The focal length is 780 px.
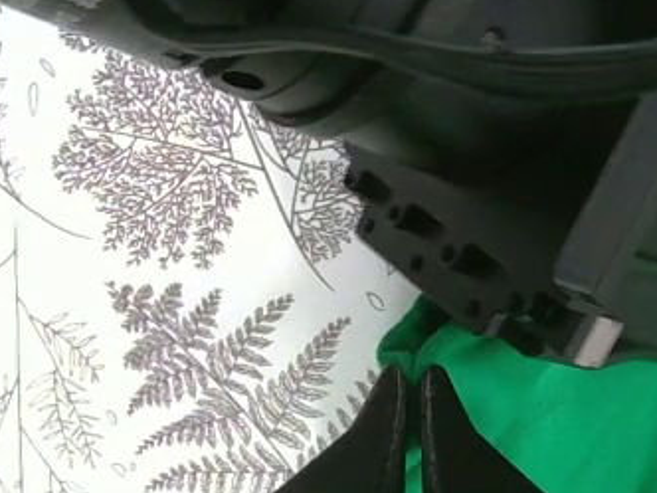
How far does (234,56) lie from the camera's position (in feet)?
0.35

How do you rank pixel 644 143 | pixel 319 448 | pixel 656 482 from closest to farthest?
pixel 644 143, pixel 656 482, pixel 319 448

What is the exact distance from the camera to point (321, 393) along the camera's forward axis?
23.2cm

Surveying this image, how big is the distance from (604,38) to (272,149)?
0.394 feet

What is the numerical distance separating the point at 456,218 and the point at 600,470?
112mm

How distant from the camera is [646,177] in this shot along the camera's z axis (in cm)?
12.0

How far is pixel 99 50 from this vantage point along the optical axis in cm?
22.6

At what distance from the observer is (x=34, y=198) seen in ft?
0.77

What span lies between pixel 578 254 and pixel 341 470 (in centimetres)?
5.5

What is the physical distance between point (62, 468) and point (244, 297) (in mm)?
79

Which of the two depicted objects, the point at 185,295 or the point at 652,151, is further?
the point at 185,295

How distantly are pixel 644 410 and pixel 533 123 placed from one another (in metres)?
0.12

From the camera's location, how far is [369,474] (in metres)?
0.09

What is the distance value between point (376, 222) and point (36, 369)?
0.13m

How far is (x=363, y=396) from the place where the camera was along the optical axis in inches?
9.08

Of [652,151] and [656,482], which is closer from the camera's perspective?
[652,151]

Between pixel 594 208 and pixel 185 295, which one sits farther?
pixel 185 295

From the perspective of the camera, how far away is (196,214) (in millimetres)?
229

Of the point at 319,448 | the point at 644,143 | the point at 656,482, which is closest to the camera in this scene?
the point at 644,143

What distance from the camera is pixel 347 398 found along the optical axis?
9.11 inches

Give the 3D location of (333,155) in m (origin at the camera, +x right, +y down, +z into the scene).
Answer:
(0.002, -0.025, 0.222)

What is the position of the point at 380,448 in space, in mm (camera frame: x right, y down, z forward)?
(7, 26, 99)

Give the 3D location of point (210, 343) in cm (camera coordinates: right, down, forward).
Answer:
(-3.4, 2.9, 23.4)
